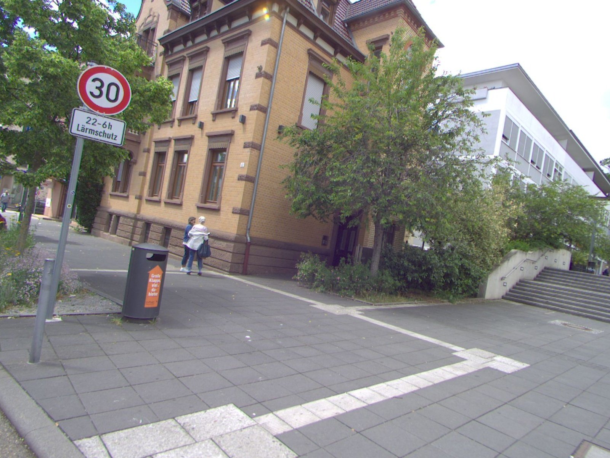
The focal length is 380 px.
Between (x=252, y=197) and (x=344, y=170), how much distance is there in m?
4.44

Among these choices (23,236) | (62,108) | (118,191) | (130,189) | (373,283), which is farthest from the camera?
(118,191)

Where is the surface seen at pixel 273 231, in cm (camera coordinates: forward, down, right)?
(1366, 8, -111)

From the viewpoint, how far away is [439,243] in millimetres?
15623

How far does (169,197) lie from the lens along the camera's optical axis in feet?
53.7

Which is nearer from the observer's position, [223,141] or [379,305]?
[379,305]

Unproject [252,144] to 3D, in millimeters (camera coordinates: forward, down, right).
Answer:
(12646, -2679, -1715)

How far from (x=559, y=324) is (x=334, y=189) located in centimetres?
753

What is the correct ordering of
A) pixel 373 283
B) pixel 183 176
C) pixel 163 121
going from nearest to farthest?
pixel 163 121 < pixel 373 283 < pixel 183 176

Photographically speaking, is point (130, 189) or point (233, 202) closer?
point (233, 202)

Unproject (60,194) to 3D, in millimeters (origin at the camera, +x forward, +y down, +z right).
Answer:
(29906, -2476, -18463)

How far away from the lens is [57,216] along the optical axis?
98.2 ft

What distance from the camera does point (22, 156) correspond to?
307 inches

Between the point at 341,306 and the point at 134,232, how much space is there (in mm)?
12903

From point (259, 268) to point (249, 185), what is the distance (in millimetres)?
2749

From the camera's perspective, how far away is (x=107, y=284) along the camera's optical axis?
26.2ft

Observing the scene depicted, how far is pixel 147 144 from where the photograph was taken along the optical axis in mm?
18242

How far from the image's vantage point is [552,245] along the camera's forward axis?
17.7m

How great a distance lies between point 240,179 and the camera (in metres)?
12.8

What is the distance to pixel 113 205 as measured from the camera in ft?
66.8

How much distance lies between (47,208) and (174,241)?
22084 mm

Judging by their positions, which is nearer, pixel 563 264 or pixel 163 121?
pixel 163 121

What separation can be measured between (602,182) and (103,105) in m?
59.7
